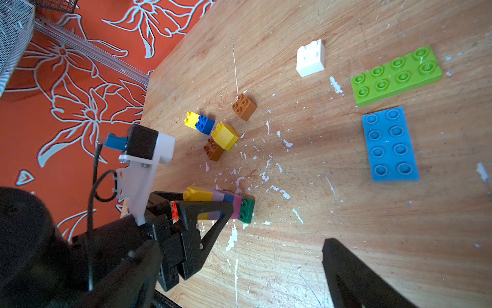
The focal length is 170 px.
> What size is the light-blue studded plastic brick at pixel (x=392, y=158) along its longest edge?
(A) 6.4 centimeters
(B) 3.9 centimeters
(A)
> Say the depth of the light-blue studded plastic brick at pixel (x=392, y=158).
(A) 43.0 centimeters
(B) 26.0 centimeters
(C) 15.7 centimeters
(C)
